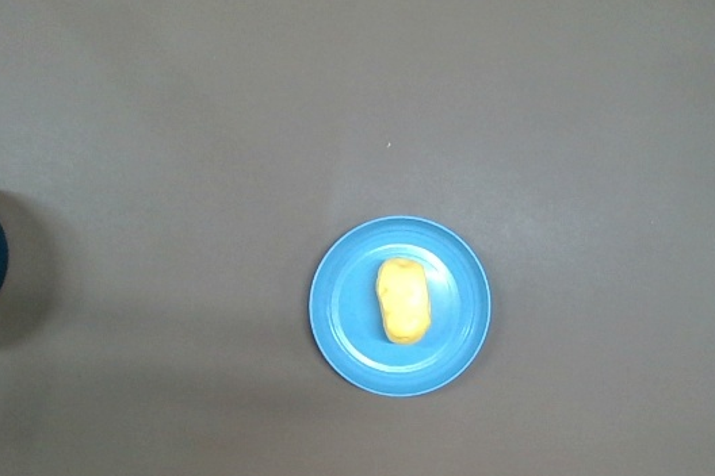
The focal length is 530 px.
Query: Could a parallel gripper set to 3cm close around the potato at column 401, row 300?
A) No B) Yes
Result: A)
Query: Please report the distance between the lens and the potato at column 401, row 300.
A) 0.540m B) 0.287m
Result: A)
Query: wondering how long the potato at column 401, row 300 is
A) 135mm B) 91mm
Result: B)
